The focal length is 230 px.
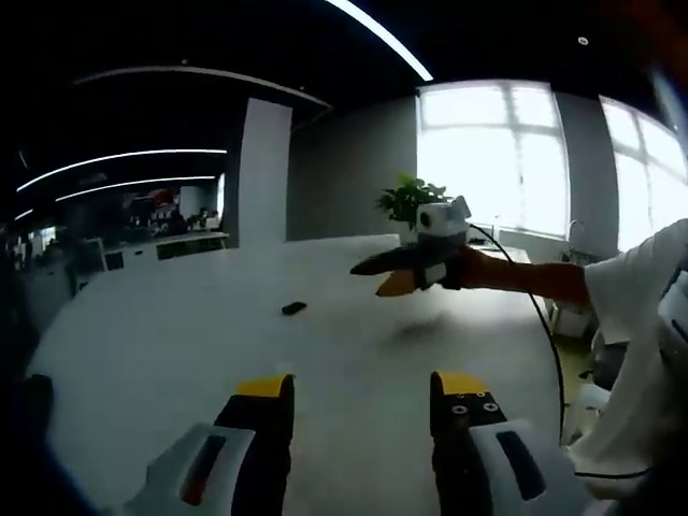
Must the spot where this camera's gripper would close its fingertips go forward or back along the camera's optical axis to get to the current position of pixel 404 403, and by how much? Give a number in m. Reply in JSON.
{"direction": "forward", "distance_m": 0.037}

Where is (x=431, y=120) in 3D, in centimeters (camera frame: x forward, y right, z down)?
(223.4, 95.2, -183.4)

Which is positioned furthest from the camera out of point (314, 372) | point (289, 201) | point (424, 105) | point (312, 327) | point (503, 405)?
point (289, 201)

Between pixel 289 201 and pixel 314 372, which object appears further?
pixel 289 201

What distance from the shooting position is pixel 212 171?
13.841 feet

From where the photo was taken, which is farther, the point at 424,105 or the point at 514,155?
the point at 424,105

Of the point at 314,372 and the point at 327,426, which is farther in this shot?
the point at 314,372

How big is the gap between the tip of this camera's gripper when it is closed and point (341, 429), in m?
0.065

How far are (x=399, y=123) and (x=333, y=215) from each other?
170.5 centimetres

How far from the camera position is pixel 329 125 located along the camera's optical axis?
3.182m

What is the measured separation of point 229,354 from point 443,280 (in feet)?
1.015

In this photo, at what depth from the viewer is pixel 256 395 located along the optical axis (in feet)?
0.269

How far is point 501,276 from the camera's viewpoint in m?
0.303

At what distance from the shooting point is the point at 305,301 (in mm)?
378

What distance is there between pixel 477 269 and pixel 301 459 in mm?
327

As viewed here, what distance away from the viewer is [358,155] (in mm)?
2954

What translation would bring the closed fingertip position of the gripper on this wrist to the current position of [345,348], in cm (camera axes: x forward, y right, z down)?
(11.9, -0.7, 3.7)

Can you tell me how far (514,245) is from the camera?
187.5 cm

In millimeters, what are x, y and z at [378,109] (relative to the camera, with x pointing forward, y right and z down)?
(2577, 348, -2246)

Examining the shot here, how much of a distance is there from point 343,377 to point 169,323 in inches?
10.76

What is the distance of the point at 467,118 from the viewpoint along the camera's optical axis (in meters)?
1.942

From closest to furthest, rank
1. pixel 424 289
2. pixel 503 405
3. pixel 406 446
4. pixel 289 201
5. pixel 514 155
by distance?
pixel 406 446 < pixel 503 405 < pixel 424 289 < pixel 514 155 < pixel 289 201

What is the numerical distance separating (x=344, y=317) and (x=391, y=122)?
3.032 metres

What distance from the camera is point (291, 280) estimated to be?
494 mm

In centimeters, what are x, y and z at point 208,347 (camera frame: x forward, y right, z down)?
(21.5, -17.0, 9.0)

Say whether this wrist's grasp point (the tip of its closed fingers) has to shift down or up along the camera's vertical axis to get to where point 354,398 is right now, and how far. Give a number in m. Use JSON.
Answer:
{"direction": "down", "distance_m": 0.056}

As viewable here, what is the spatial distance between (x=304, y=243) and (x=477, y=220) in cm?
194.7
